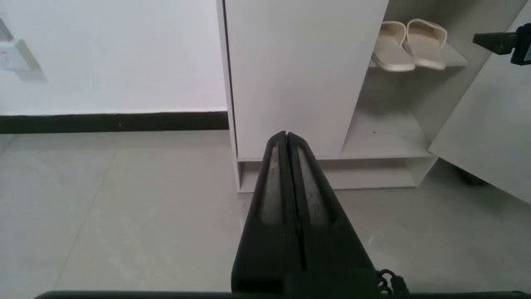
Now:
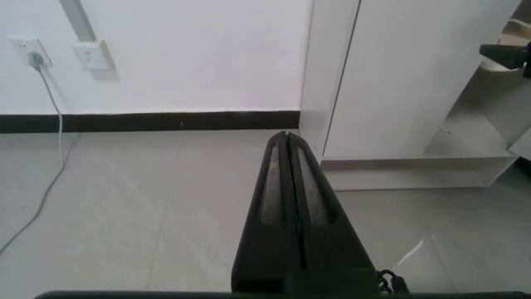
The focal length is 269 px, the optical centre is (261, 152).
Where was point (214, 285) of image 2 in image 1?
[118, 287]
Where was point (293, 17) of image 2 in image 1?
[211, 17]
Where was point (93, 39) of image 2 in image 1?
[9, 38]
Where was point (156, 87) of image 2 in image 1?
[85, 88]
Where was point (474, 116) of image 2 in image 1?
[404, 116]
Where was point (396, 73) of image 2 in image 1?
[284, 71]
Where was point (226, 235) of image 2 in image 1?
[142, 236]
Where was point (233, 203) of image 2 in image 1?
[156, 204]
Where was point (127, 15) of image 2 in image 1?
[41, 15]
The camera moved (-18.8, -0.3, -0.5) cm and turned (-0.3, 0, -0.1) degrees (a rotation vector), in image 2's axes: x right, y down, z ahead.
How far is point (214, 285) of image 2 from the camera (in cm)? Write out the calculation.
Match in image 1: (118, 287)
Lens distortion: small
Corrected for the turn = (118, 287) rotated by (0.3, 0, 0.1) degrees = (118, 285)
Shift in x = 118 - 214 = -96 px
Pixels from centre = 118 - 261 = -143 px
Depth = (focal length * move right - pixels from centre * move ahead) / shift = (269 * (-18.8) - (-143) * (-0.5)) / (-96) = (-5057.2 - 71.5) / (-96) = -5128.7 / (-96) = 53.4 cm
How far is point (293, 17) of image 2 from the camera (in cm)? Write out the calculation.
Match in image 1: (211, 17)
Lens distortion: small
Corrected for the turn = (211, 17) rotated by (0.3, 0, 0.1) degrees = (211, 15)
Shift in x = 211 - 293 = -82 px
Pixels from centre = 211 - 261 = -50 px
Depth = (focal length * move right - pixels from centre * move ahead) / shift = (269 * (-18.8) - (-50) * (-0.5)) / (-82) = (-5057.2 - 25) / (-82) = -5082.2 / (-82) = 62.0 cm
